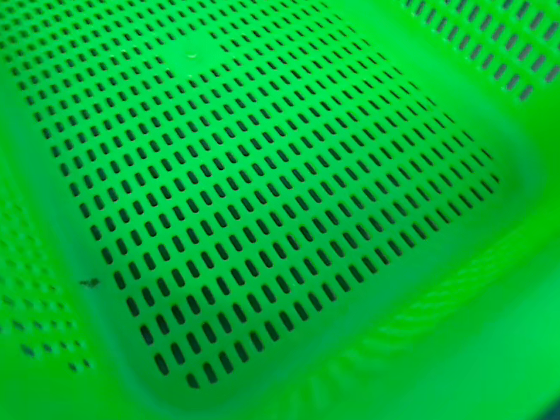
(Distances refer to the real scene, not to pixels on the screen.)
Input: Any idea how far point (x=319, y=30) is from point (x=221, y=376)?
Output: 18.4 centimetres
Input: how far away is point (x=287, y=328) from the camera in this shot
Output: 19.2 centimetres
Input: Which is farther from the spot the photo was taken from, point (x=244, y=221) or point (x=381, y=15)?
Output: point (x=381, y=15)
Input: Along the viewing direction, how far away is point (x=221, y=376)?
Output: 17.9 centimetres
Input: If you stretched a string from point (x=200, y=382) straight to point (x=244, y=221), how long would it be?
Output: 6.6 centimetres
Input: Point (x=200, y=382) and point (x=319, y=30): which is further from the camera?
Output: point (x=319, y=30)
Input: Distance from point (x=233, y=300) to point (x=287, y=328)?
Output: 2.3 centimetres
